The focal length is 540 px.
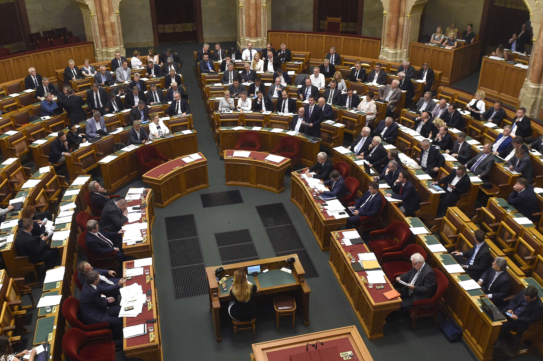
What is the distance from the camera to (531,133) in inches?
516

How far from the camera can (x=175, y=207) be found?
1233cm

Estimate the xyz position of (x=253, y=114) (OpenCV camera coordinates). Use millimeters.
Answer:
(-477, -1782, 14447)

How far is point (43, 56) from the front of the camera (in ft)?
61.3

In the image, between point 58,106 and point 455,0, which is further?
point 455,0

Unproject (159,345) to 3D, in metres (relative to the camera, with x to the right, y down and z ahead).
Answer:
(-1.60, 2.35, 7.66)

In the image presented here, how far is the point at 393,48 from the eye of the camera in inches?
731

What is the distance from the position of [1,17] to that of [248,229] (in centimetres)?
1432

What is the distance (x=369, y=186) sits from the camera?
11.0m

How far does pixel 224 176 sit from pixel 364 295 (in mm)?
6035

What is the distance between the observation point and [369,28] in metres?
22.0

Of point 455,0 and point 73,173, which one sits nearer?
point 73,173

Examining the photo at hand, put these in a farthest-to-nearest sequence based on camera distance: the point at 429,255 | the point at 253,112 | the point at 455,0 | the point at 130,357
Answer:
1. the point at 455,0
2. the point at 253,112
3. the point at 429,255
4. the point at 130,357

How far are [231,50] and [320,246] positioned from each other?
990 centimetres

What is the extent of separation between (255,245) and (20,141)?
671cm

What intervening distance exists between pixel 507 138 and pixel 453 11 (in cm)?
962

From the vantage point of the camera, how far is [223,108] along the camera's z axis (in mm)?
14734

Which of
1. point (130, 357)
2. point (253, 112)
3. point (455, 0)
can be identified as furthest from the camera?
point (455, 0)

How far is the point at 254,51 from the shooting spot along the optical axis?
60.8 feet

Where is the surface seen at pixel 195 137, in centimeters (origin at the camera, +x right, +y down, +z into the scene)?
(-199, -112, 1403)

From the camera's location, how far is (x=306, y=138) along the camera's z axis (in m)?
13.6

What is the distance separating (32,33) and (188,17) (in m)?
6.11

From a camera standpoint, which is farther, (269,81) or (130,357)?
(269,81)
